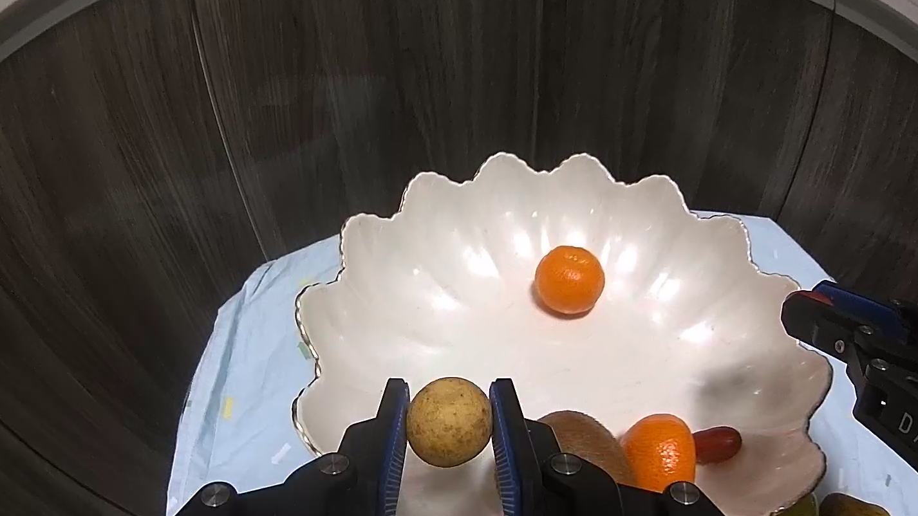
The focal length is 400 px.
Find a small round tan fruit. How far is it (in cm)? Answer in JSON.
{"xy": [449, 422], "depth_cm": 10.1}
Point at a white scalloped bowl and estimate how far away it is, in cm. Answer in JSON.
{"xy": [582, 367], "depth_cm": 22.3}
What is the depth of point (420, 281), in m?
0.245
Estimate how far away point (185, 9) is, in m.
0.196
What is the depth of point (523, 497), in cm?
6.9
